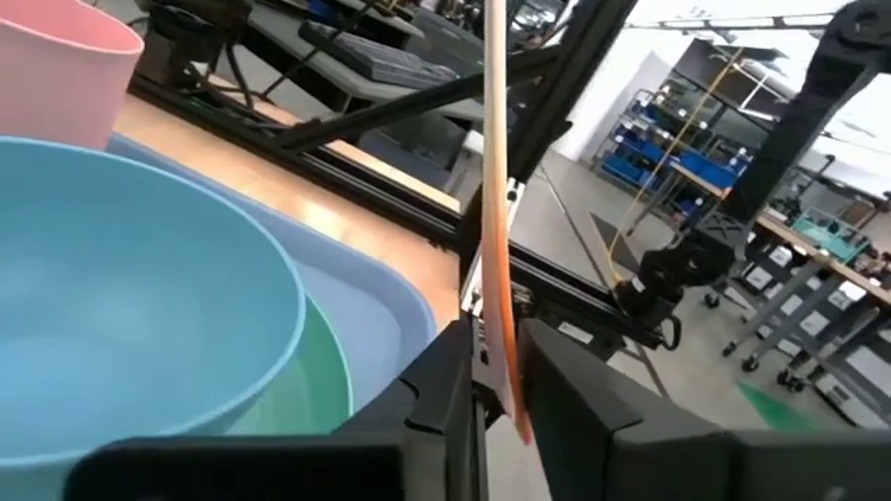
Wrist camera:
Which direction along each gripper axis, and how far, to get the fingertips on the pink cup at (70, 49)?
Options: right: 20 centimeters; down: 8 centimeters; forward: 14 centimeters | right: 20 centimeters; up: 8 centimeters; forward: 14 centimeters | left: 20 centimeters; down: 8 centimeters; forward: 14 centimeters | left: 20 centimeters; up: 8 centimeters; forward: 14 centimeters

left: 20 centimeters; up: 8 centimeters; forward: 14 centimeters

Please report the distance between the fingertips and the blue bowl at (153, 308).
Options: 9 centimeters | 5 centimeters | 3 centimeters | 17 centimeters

17 centimeters

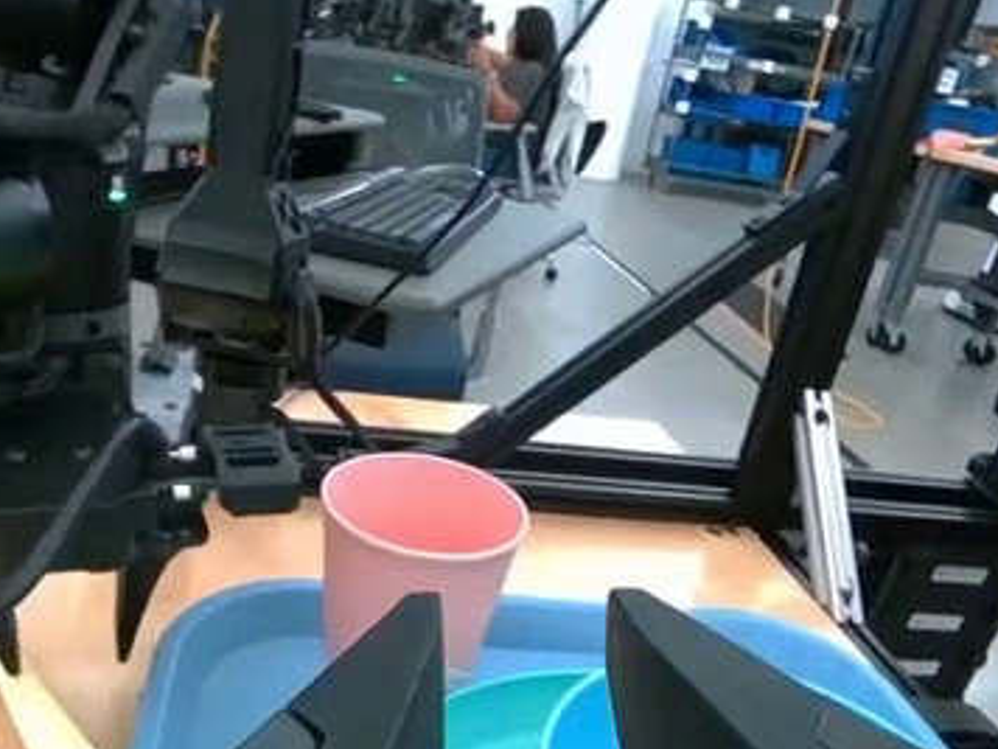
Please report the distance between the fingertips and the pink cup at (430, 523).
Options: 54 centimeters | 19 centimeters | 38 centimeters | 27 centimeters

27 centimeters

